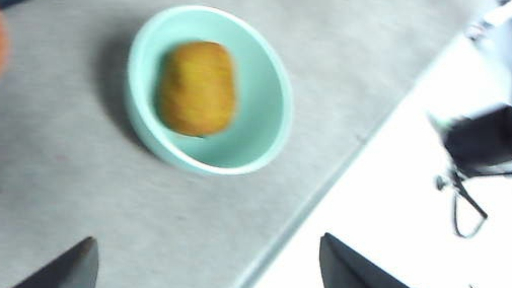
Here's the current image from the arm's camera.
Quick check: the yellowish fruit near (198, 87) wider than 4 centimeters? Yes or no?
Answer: Yes.
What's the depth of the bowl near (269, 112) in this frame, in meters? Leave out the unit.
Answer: 0.336
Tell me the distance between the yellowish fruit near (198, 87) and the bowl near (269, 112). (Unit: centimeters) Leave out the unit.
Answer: 5.7
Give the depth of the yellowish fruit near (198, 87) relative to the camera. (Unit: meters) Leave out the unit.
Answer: 0.316
